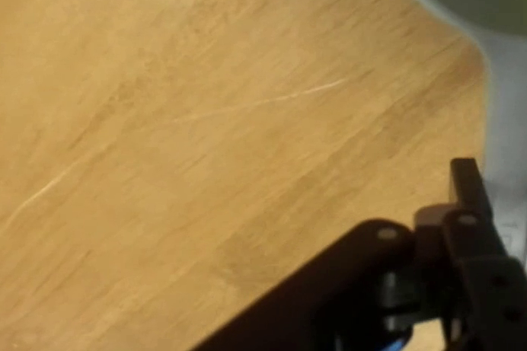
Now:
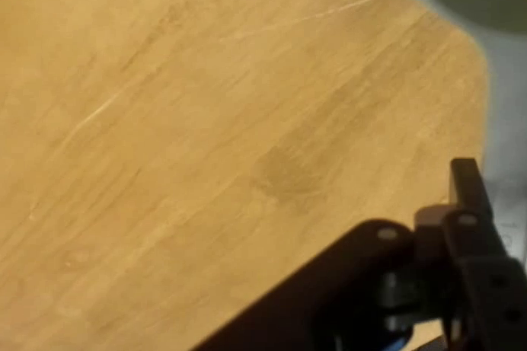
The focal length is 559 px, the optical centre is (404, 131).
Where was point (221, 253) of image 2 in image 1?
[179, 342]
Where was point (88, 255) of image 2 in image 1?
[36, 337]
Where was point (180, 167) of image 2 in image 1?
[134, 251]
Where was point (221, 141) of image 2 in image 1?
[178, 226]
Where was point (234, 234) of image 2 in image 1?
[192, 322]
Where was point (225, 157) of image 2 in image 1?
[181, 242]
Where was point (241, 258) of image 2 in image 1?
hidden
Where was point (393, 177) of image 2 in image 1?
hidden
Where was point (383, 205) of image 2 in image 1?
hidden
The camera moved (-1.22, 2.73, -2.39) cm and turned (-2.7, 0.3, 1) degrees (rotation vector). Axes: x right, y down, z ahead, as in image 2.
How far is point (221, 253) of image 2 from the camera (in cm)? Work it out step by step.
Same point in image 1: (179, 342)
Lens distortion: small
Without the rotation = (179, 342) rotated by (2.7, -0.3, -1) degrees = (183, 317)
Parallax in y = 317 - 253 = 64 px
Pixels from centre = 317 - 131 = 186 px
Depth = (focal length · move down - pixels from centre · move ahead) / parallax = (559 · 2.73 - 186 · (-2.39)) / 64 = (1526.07 - (-444.54)) / 64 = 1970.61 / 64 = 30.8 cm
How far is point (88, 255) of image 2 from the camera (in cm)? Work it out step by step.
Same point in image 1: (36, 337)
Lens distortion: small
Without the rotation = (36, 337) rotated by (2.7, -0.3, -1) degrees = (41, 315)
Parallax in y = 315 - 255 = 60 px
Pixels from centre = 315 - 131 = 184 px
Depth = (focal length · move down - pixels from centre · move ahead) / parallax = (559 · 2.73 - 184 · (-2.39)) / 60 = (1526.07 - (-439.76)) / 60 = 1965.83 / 60 = 32.8 cm
